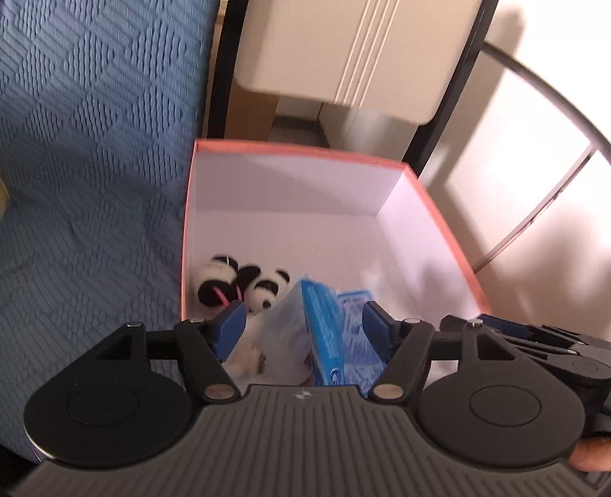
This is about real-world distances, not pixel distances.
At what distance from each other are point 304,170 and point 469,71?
11.66 inches

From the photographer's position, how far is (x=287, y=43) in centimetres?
27.0

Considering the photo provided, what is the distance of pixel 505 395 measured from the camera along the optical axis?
4.8 cm

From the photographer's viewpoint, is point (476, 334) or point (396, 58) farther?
point (396, 58)

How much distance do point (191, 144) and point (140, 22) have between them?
17.5 centimetres

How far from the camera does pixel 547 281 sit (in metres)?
0.27

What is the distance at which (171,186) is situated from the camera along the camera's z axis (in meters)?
0.36

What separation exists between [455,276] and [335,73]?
0.911ft

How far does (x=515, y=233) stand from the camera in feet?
1.06

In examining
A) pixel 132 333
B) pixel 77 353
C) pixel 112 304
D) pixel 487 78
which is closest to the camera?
pixel 132 333

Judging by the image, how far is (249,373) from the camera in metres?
0.24

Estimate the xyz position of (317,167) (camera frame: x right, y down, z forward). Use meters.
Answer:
(0.012, -0.098, 0.377)

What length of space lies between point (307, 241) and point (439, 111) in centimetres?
28.3

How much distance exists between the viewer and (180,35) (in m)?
0.23

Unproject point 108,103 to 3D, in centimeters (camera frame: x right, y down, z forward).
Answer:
(-25.2, -17.2, 26.3)

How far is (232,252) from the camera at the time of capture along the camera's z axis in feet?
1.15

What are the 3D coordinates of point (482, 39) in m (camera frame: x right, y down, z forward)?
(0.254, -0.290, 0.274)

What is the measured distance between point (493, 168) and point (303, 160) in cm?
28.8

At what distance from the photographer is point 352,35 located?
27.3 cm

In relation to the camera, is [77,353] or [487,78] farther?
[487,78]

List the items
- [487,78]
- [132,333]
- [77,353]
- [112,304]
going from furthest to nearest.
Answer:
[487,78], [112,304], [77,353], [132,333]

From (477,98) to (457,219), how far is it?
8.42 inches
